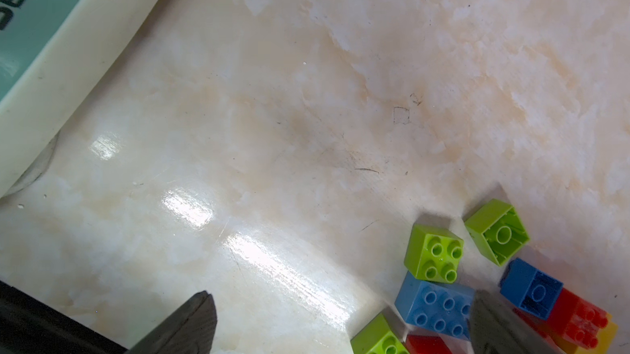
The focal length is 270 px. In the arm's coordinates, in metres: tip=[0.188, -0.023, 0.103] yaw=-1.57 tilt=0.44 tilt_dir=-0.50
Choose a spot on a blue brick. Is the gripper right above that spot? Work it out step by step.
Blue brick: at (432, 306)
Spot straight below the gripper: (308, 221)
Error right in the image: about 0.086 m
Error up in the image: about -0.058 m
Image right, in the arm's axes = (cos(yaw), sin(yaw)) = (cos(-1.57), sin(-1.57)) = (0.001, -1.000)
Image up, in the arm's axes = (-sin(yaw), cos(yaw)) = (1.000, 0.001)
Move = error right * image right + error up * image up = 0.086 * (0.001, -1.000) + (-0.058) * (1.000, 0.001) = (-0.058, -0.086) m
Target = tip + move = (0.188, -0.023) + (-0.058, -0.086) = (0.130, -0.109) m
Distance to move = sqrt((-0.058)^2 + (-0.086)^2) = 0.104 m
Lined up (within 0.02 m)? 0.104 >= 0.02, so no
